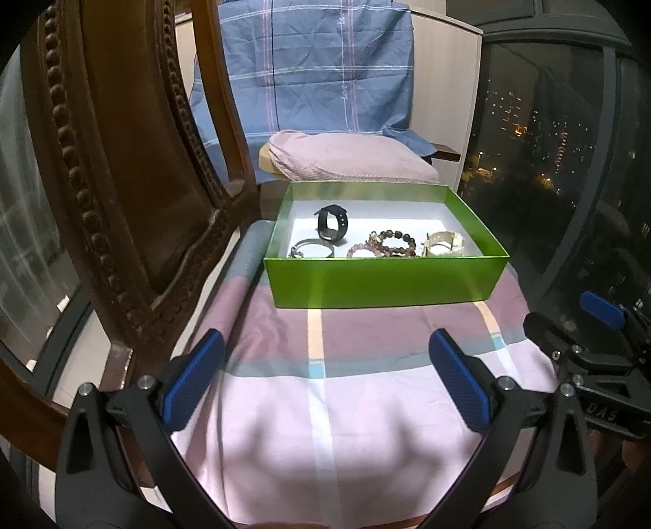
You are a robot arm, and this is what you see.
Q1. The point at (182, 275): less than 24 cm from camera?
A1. yes

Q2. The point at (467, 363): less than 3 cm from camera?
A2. no

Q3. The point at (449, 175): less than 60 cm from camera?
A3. no

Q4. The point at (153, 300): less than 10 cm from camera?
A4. no

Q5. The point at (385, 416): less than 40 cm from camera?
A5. yes

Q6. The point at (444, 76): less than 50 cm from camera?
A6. no

